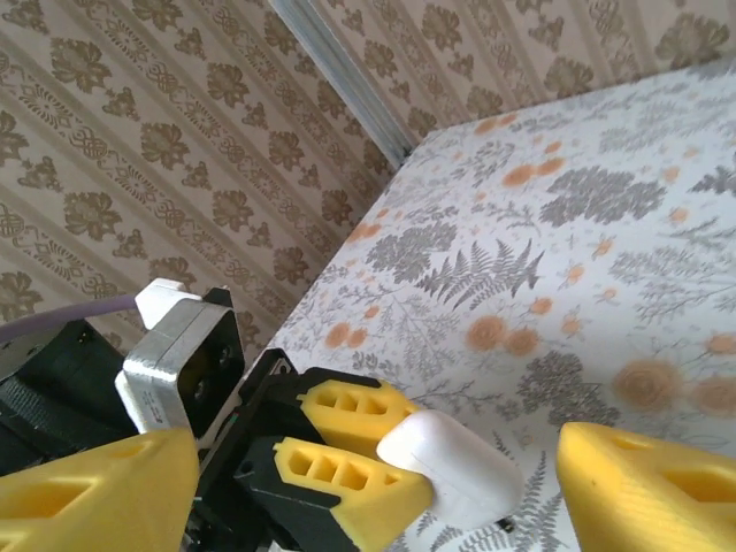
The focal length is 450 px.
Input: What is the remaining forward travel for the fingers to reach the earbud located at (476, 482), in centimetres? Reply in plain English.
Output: In the gripper's forward direction, the gap from the tips to the earbud located at (476, 482) measures 5.5 cm.
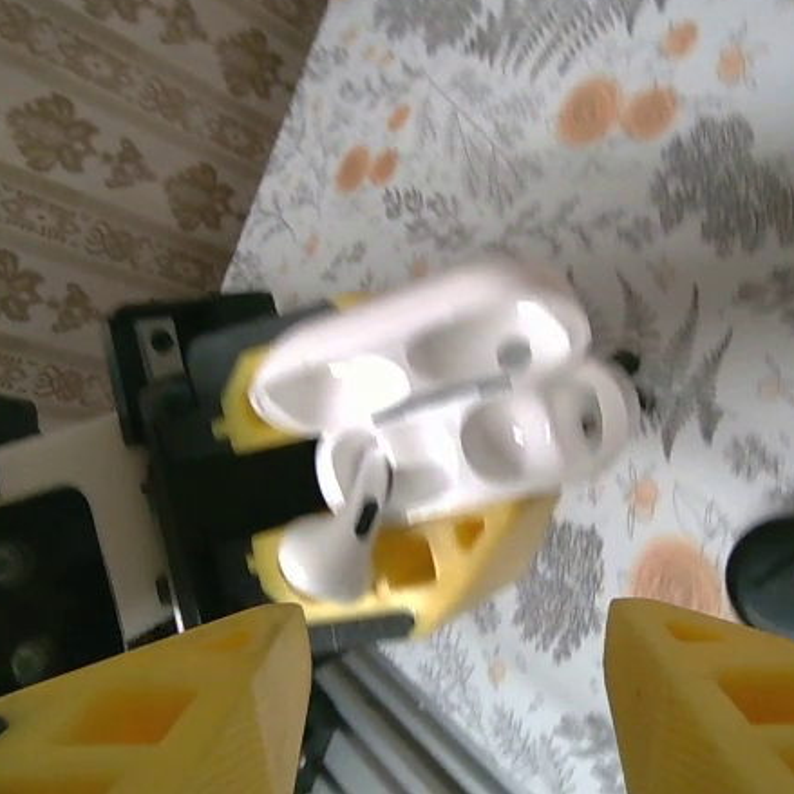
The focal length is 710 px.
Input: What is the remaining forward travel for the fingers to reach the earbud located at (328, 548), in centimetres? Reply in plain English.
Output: In the gripper's forward direction, the gap from the tips to the earbud located at (328, 548) measures 2.9 cm.
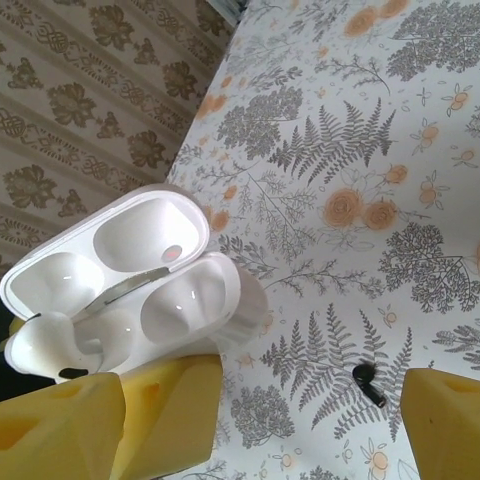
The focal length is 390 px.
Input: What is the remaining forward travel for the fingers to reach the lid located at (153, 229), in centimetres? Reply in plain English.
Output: In the gripper's forward direction, the gap from the tips to the lid located at (153, 229) measures 4.2 cm.
